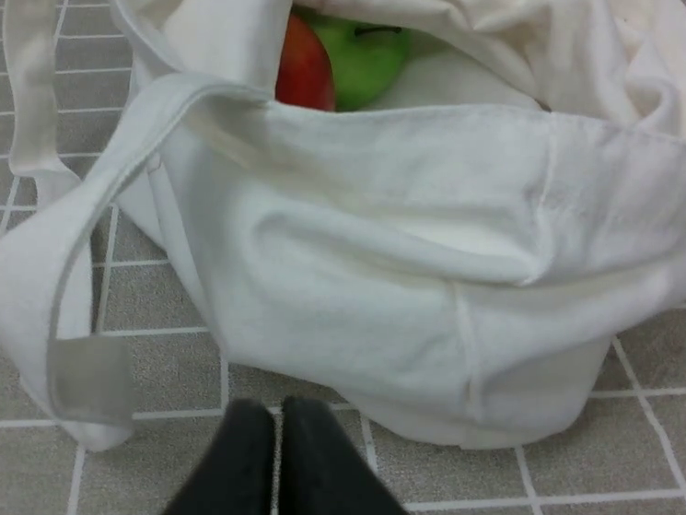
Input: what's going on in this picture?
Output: a white cloth bag with a red fruit and a green fruit in it is lying on a grey surface with a white grid, with dark gripper fingers at the bottom edge.
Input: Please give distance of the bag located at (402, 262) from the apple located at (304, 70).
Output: About 13 cm, straight-line.
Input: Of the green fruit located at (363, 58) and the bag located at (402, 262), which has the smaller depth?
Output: The bag, I think.
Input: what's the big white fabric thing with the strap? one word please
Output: bag
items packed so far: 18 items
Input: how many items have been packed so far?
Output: 18 items have been packed so far.
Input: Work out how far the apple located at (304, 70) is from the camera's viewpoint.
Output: Close to 32 cm.
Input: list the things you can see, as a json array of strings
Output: ["white cloth bag", "red fruit", "green fruit", "grey surface with white grid lines", "dark gripper fingers"]
